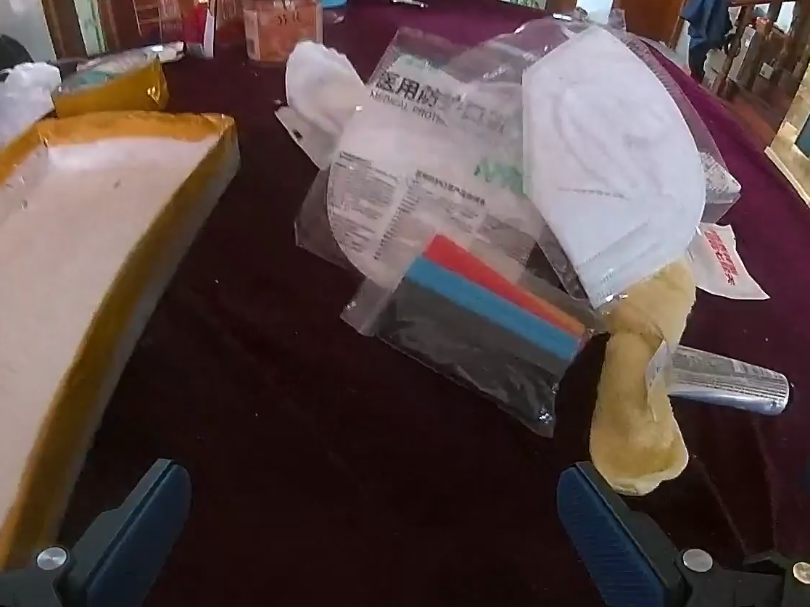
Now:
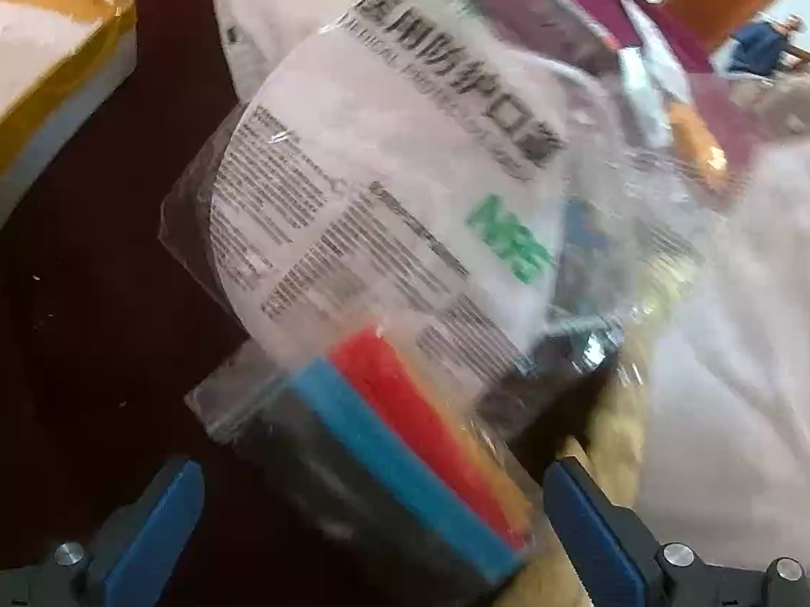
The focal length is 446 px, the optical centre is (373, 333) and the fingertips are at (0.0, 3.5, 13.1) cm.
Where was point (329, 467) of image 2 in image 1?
[440, 320]
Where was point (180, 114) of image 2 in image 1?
[283, 182]
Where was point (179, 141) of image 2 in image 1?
[287, 198]
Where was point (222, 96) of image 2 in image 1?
[307, 167]
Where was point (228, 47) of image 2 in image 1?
[298, 140]
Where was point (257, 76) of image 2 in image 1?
[327, 148]
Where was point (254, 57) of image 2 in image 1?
[321, 139]
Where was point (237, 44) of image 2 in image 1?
[303, 137]
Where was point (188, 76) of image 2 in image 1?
[277, 163]
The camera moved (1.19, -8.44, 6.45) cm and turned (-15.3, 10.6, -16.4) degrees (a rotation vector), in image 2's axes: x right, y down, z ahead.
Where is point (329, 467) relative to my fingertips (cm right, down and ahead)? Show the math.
Same point in image 1: (440, 320)
Lens distortion: small
Without the rotation = (440, 320) rotated by (15.3, -10.6, 16.4) degrees = (377, 208)
Disparity in y = 208 - 467 = -259 px
Pixels from centre = 208 - 333 = -125 px
Depth = (focal length · move down - pixels from centre · move ahead) / disparity = (446 · (-8.44) - (-125) · 6.45) / (-259) = (-3764.24 - (-806.25)) / (-259) = -2957.99 / (-259) = 11.4 cm
Right of the camera ≈ -1.2 cm
Down from the camera ≈ 3.6 cm
From the fingertips = (right, down, depth) - fingertips = (-1.2, 3.6, 11.4) - (0.0, 3.5, 13.1) = (-1.2, 0.1, -1.7) cm
Between the fingers? yes
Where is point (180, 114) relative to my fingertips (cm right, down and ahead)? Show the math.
Same point in image 1: (283, 182)
Lens distortion: too large to triangulate
Depth by eye ≈ 14.1 cm
Right of the camera ≈ -7.2 cm
Down from the camera ≈ -8.2 cm
From the fingertips = (right, down, depth) - fingertips = (-7.2, -8.2, 14.1) - (0.0, 3.5, 13.1) = (-7.2, -11.7, 1.0) cm
Between the fingers? no
